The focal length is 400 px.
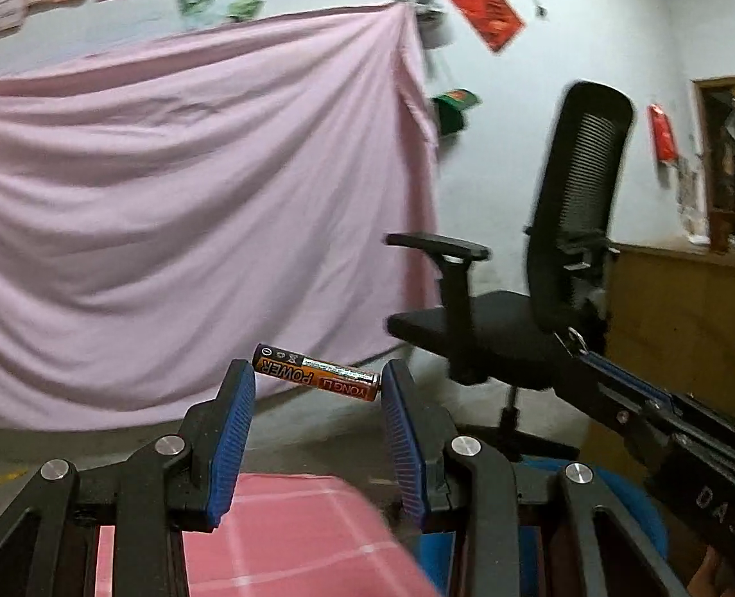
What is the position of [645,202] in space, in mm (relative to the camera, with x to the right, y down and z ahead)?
(1738, -537, 1931)

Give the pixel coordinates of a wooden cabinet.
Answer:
(691, 325)

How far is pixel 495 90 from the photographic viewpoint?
1.29m

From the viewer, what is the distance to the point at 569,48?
1472mm

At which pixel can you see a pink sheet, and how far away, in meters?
(146, 235), 0.849 meters

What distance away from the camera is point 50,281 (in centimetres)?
74.9

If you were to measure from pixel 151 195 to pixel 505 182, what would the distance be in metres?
1.19

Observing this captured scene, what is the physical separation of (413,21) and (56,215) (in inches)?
47.22

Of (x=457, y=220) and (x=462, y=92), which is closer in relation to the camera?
(x=462, y=92)

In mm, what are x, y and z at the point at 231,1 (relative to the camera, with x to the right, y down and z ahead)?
(-366, -859, 850)

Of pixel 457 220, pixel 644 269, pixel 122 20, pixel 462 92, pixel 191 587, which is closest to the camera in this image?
pixel 191 587

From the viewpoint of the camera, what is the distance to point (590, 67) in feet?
5.12

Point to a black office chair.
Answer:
[524, 300]

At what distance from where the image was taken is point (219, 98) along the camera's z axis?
87.1cm

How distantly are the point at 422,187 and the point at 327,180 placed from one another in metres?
0.30

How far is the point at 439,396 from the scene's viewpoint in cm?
139.5

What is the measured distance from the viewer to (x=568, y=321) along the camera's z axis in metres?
0.64

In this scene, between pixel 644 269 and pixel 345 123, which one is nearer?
pixel 644 269

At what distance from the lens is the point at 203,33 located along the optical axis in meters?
0.82

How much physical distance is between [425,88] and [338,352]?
886 mm

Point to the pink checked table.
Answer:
(287, 544)
